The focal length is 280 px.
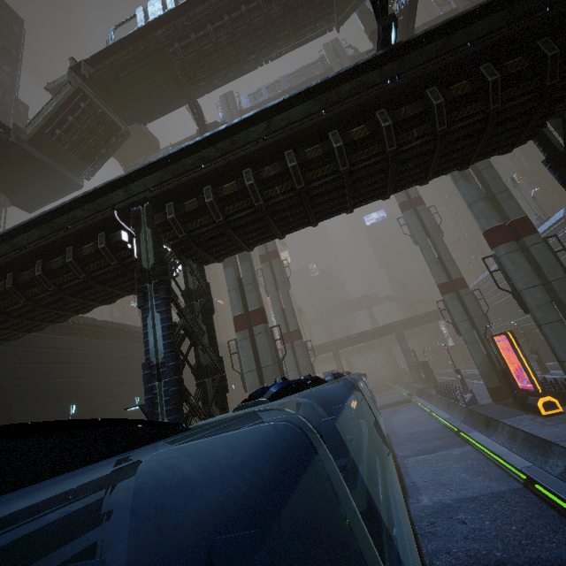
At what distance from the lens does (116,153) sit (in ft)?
128

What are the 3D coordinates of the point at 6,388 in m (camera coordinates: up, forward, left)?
(-5.59, 14.98, 14.63)

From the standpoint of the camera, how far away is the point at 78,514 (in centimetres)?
1638

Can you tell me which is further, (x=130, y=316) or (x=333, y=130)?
(x=130, y=316)

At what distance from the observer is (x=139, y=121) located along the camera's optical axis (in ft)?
80.4

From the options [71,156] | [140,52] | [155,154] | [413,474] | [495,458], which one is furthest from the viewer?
[155,154]

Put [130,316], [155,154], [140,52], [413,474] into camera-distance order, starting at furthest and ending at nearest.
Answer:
[130,316] > [155,154] > [140,52] > [413,474]

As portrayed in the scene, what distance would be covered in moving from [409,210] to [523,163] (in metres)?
43.9

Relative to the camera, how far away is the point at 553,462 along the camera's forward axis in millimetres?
12141

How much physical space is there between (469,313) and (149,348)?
25.2 m

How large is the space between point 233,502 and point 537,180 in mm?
71020

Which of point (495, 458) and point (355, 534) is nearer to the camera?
point (355, 534)

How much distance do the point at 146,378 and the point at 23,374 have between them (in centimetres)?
1371

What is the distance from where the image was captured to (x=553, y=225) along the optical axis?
92.1ft

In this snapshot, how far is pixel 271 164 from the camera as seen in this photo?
833 centimetres

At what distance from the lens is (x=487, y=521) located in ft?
33.4

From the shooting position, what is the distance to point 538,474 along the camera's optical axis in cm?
1089

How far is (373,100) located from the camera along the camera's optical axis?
25.3 ft

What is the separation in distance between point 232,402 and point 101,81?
3544 cm

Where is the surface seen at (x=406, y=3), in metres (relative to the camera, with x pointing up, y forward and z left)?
(17.09, 17.28, -7.53)

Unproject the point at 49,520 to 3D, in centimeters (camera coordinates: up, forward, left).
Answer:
(-1259, 1500, 1240)

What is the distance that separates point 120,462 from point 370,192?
23417 mm

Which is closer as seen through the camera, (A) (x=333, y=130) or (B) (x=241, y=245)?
(A) (x=333, y=130)
